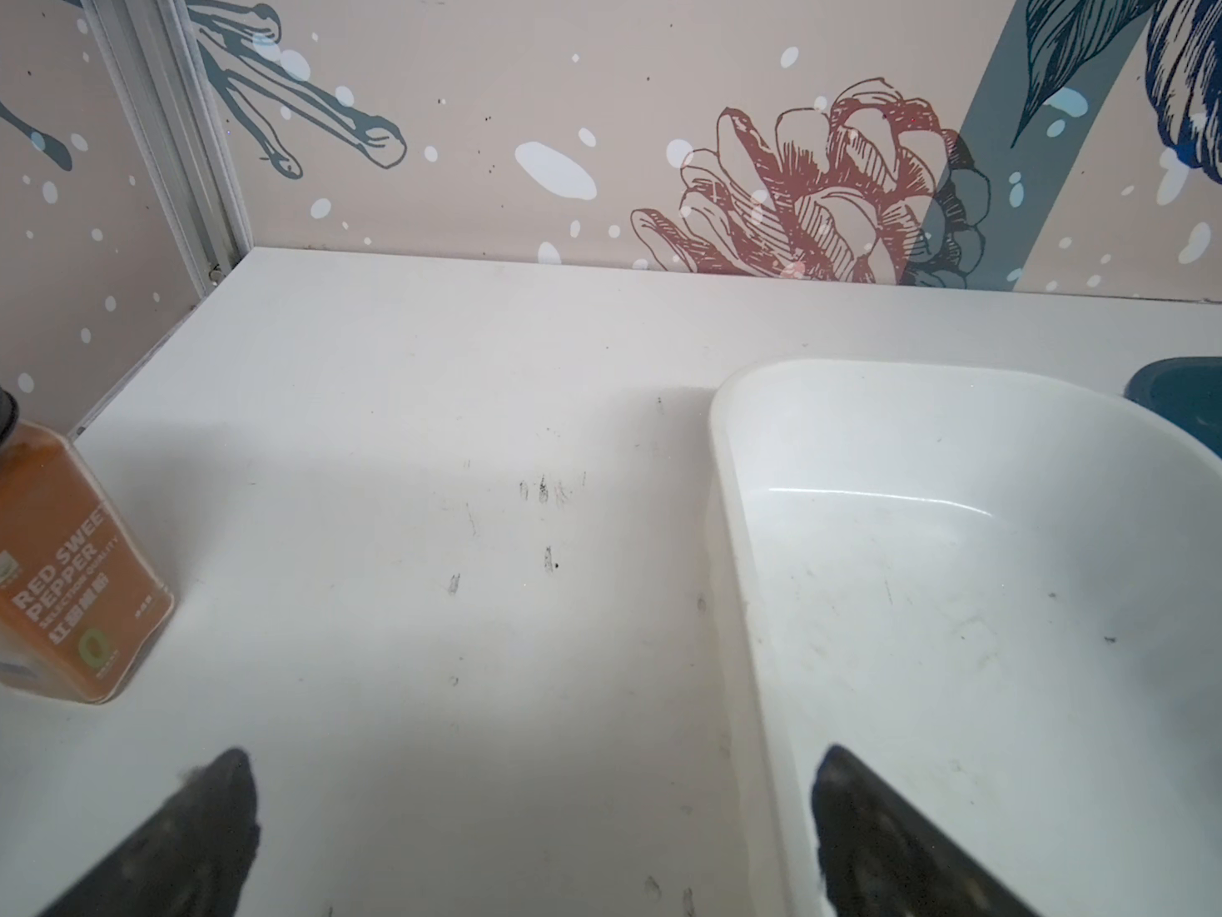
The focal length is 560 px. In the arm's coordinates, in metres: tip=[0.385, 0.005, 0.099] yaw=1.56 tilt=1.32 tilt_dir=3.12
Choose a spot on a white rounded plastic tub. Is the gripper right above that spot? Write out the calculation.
White rounded plastic tub: at (1014, 598)
Spot straight below the gripper: (522, 909)
Offset right in the picture ≈ 0.193 m
Offset up in the picture ≈ 0.091 m
Picture right, in the arm's axes = (cos(yaw), sin(yaw)) = (cos(1.56), sin(1.56)) = (0.011, 1.000)
Picture up, in the arm's axes = (-sin(yaw), cos(yaw)) = (-1.000, 0.011)
Move = offset right * picture right + offset up * picture up = 0.193 * (0.011, 1.000) + 0.091 * (-1.000, 0.011) = (-0.089, 0.194) m
New position = tip + move = (0.385, 0.005) + (-0.089, 0.194) = (0.296, 0.199) m
Distance to move = sqrt((-0.089)^2 + 0.194^2) = 0.213 m
Lined up (within 0.02 m)? 0.213 >= 0.02, so no
